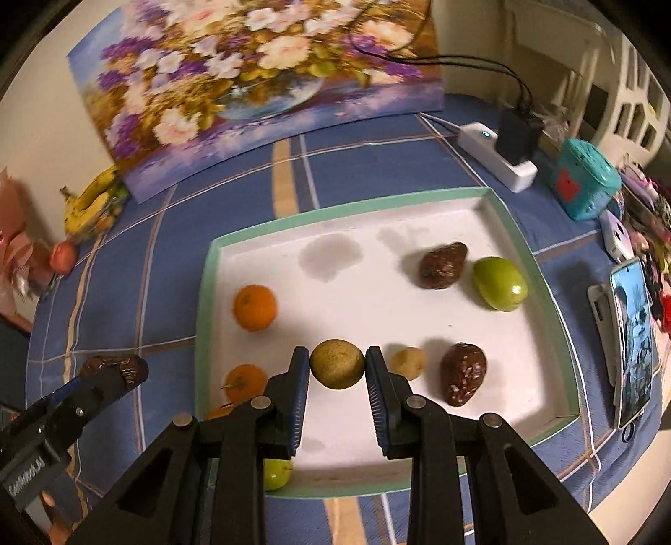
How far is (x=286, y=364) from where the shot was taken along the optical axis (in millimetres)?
198

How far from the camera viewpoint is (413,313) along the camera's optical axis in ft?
0.652

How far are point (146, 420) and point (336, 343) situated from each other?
238 mm

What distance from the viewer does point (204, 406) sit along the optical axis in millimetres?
171

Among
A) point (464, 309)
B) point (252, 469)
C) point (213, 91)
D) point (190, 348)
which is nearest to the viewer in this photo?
point (252, 469)

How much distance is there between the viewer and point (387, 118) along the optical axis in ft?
1.117

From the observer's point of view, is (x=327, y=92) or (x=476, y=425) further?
(x=327, y=92)

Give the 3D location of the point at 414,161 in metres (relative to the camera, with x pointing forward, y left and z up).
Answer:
(0.280, -0.100, 0.157)

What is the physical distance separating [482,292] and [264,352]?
0.185 m

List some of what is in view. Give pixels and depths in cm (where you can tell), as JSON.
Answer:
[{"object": "teal box", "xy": [585, 185]}, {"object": "phone", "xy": [633, 340]}, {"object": "tray", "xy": [378, 222], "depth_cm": 24.2}, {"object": "yellow-green round fruit", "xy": [338, 364], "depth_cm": 11.4}, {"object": "small yellow fruit", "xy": [407, 363], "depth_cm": 16.3}, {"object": "flower painting", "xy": [252, 84], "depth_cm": 27.3}]

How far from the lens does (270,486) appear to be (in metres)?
0.131

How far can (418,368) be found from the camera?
16.2cm

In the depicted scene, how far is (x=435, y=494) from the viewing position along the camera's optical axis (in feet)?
0.135

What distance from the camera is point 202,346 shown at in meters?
0.192

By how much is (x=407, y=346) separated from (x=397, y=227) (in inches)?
4.50

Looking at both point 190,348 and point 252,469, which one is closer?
point 252,469

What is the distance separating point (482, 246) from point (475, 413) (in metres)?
0.151

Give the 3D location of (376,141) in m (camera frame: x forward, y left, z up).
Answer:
(0.311, -0.058, 0.202)
